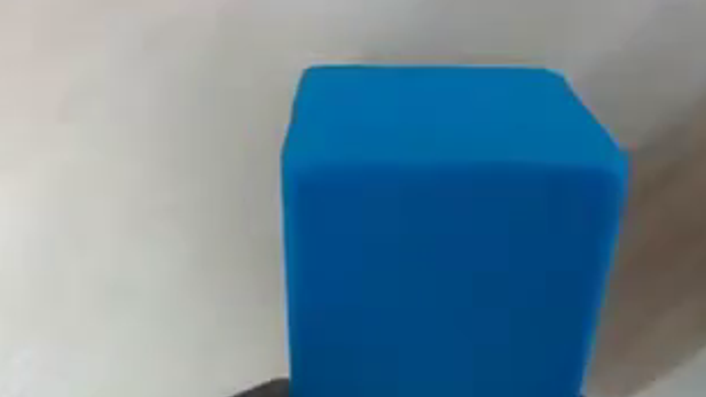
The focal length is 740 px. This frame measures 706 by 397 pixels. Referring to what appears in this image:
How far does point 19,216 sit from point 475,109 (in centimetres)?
8.0

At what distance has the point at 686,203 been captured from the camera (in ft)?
0.340

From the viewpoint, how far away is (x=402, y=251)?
72 millimetres

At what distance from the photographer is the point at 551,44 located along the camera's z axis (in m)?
0.101

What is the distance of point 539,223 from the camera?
0.231 ft

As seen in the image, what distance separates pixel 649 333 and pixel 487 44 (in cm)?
4.9

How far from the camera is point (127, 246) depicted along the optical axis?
120 millimetres

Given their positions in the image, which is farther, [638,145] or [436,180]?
[638,145]

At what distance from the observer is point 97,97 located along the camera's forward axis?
0.373 ft

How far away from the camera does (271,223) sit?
11.5 cm

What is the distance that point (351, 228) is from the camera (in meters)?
0.071

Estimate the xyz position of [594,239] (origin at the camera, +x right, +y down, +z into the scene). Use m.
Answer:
(0.023, 0.004, 0.071)

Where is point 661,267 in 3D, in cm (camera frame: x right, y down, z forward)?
(4.4, 1.0, 10.7)

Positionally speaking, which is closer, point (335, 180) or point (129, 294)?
point (335, 180)

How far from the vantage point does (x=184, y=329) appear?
12.3 centimetres

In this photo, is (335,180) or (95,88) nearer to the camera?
(335,180)

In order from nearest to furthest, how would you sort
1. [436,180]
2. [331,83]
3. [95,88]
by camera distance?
[436,180] → [331,83] → [95,88]

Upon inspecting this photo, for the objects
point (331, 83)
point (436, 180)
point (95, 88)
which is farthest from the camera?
point (95, 88)

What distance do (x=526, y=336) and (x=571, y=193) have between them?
16mm

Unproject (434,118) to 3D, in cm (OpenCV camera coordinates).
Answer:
(0.8, -0.8, 8.0)

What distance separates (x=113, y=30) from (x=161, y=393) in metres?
0.061

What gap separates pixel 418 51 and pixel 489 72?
0.012 metres
